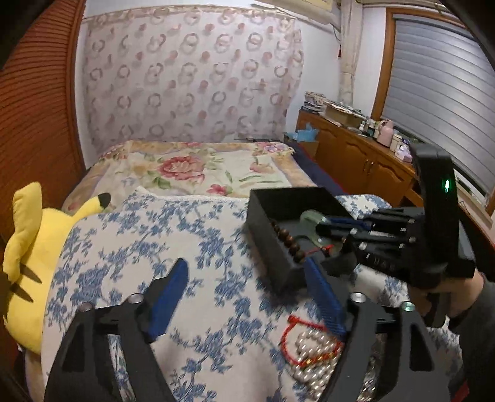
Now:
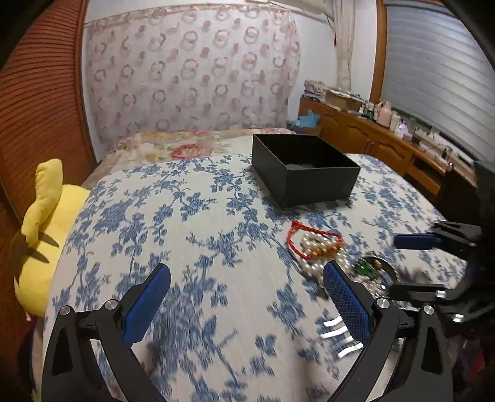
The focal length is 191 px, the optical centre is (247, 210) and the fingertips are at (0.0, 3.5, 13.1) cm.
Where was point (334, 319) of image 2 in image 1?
out of view
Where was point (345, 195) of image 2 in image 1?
[349, 269]
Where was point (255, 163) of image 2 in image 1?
[250, 221]
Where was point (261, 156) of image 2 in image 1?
[258, 221]
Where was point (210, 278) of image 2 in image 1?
[199, 384]
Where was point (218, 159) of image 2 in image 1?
[207, 211]
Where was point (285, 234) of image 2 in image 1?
[280, 333]
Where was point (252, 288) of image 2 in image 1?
[242, 394]
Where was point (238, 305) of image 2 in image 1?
out of view
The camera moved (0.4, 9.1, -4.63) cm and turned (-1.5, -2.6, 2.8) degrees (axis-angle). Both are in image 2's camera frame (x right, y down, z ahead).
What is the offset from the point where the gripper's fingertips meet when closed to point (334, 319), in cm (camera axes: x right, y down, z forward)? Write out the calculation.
Same point in image 1: out of view, so can't triangulate
Estimated depth ≈ 13.4 cm
Right of the camera ≈ 7.6 cm
Down from the camera ≈ 9.5 cm
From the fingertips = (right, down, depth) - fingertips = (7.6, 9.5, 13.4) - (0.0, 3.5, 13.1) = (7.6, 6.0, 0.3) cm
Would the fingertips close on that exact spot? no
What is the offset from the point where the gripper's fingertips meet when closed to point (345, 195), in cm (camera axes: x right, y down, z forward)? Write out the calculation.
Same point in image 1: (349, 269)
Lens distortion: too large to triangulate
Estimated depth ≈ 26.9 cm
Right of the camera ≈ 15.2 cm
Down from the camera ≈ -2.4 cm
From the fingertips = (right, down, depth) - fingertips = (15.2, -2.4, 26.9) - (0.0, 3.5, 13.1) = (15.2, -5.9, 13.8) cm
Would the fingertips close on that exact spot? no
